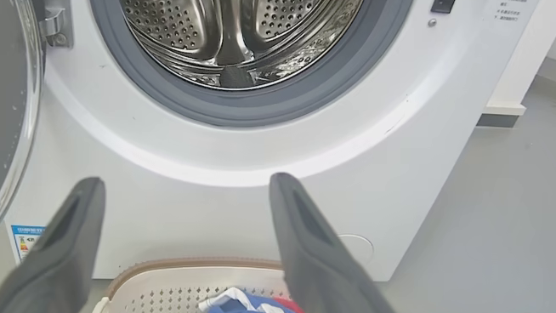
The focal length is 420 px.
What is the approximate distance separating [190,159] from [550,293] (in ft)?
2.375

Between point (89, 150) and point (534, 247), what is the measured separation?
89.6 cm

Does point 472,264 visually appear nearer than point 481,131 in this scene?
Yes

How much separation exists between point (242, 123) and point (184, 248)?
8.66 inches

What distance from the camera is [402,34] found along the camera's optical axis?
1.625 feet

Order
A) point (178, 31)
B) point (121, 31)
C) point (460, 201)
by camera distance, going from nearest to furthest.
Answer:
point (121, 31) < point (178, 31) < point (460, 201)

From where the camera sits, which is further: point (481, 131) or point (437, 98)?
point (481, 131)

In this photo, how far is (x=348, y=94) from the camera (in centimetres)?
52.8

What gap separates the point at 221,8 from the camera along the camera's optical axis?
2.628ft

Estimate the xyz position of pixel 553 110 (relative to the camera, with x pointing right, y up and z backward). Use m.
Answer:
(0.900, 0.153, -1.527)

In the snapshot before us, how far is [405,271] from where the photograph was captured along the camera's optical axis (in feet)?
2.686

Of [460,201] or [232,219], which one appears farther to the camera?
[460,201]

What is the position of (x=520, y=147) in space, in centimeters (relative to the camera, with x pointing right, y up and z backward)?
(66.6, 2.5, -127.9)

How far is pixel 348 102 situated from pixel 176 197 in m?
0.251

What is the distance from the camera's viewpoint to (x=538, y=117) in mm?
1455

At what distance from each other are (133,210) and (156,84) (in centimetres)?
18.3

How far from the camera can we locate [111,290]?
471 mm

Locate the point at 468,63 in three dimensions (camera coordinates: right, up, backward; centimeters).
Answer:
(21.0, 10.5, -50.9)

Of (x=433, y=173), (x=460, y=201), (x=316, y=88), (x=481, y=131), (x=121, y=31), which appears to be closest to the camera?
(x=121, y=31)

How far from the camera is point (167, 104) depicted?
486mm

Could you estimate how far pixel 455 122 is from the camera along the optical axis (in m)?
0.559

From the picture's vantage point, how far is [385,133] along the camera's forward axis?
0.550 meters

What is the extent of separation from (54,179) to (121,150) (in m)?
0.098
